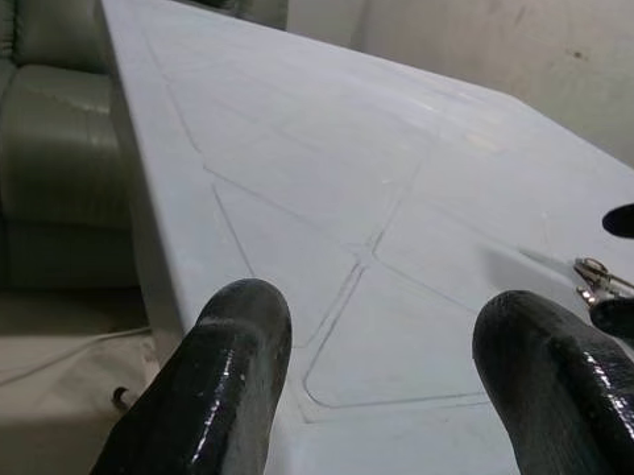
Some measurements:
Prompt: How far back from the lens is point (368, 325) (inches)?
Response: That's 8.6 inches.

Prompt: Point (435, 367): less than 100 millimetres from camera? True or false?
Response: false

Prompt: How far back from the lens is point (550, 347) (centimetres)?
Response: 7.6 centimetres from the camera.

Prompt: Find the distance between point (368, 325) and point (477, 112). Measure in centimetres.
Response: Straight line: 61.0 centimetres.

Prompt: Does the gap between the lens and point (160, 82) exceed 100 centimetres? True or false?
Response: false

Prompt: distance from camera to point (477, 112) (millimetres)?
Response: It's about 753 millimetres away.

